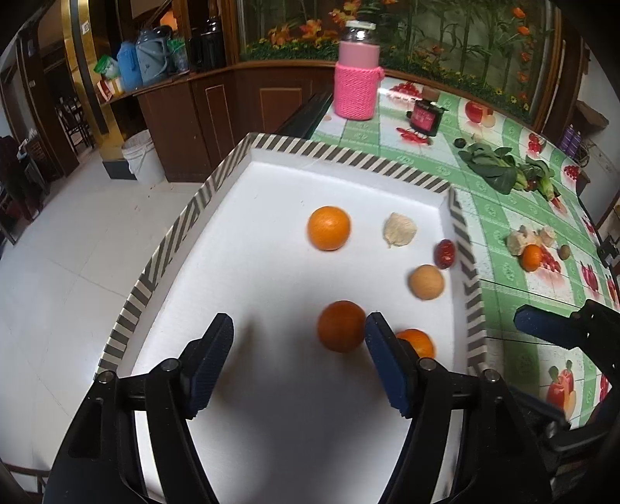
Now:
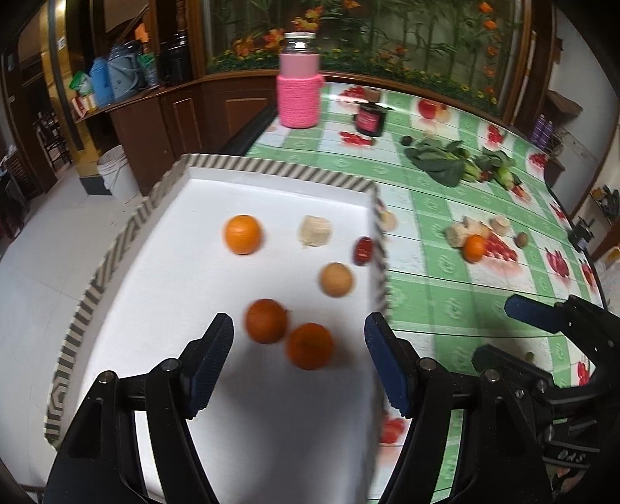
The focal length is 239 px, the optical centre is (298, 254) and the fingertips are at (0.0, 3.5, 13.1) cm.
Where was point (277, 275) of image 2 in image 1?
[364, 275]
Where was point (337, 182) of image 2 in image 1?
[415, 180]
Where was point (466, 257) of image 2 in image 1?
[524, 266]
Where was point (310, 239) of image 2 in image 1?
[397, 238]
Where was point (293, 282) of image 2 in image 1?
[382, 283]
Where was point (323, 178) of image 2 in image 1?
[402, 175]
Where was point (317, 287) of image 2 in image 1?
[407, 290]
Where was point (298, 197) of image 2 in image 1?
[374, 192]
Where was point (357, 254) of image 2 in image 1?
[441, 257]
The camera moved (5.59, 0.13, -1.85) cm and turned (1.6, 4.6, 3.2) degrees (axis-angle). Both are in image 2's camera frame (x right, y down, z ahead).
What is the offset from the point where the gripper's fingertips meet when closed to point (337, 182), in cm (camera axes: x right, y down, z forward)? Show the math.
Same point in image 1: (415, 180)
Lens distortion: too large to triangulate
Estimated depth ~ 24.5 cm
Right of the camera ~ 4.2 cm
Down from the camera ~ -7.6 cm
Offset = (right, down, depth) - fingertips = (4.2, -7.6, 24.5) - (0.0, 3.5, 13.1) = (4.2, -11.1, 11.4) cm
Between the fingers? no
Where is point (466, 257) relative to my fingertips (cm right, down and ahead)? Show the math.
Same point in image 1: (524, 266)
Lens distortion: too large to triangulate
Estimated depth ~ 21.5 cm
Right of the camera ~ 18.5 cm
Down from the camera ~ 0.4 cm
Offset = (right, down, depth) - fingertips = (18.5, 0.4, 21.5) - (0.0, 3.5, 13.1) = (18.5, -3.1, 8.4) cm
Between the fingers? no
